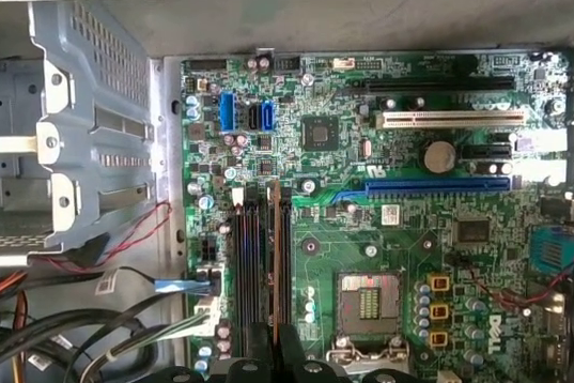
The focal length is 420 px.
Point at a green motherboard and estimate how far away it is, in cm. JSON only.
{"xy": [414, 162], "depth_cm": 26.7}
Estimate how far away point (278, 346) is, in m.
0.146
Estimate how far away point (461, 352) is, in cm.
27.9
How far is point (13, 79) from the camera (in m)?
0.277
